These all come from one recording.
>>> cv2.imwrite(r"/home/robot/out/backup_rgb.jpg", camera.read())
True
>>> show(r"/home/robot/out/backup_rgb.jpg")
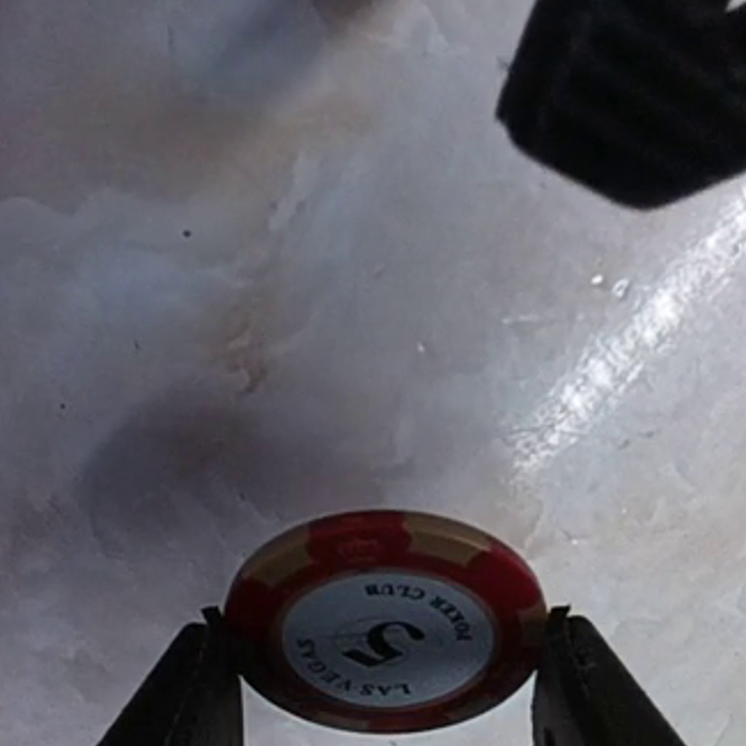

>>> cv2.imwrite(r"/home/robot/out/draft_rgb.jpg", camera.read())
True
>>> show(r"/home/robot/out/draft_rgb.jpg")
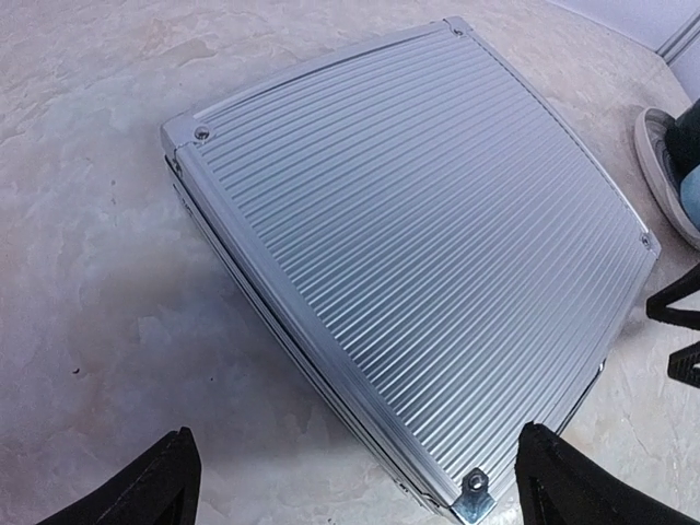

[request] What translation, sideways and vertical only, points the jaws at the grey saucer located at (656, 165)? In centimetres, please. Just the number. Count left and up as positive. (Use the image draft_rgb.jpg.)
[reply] [-29.8, 4.7]
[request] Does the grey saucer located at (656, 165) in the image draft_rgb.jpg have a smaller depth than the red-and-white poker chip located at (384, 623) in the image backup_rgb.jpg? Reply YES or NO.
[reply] NO
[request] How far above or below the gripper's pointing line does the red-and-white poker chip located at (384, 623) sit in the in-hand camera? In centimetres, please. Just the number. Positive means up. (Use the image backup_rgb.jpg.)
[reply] 1.0
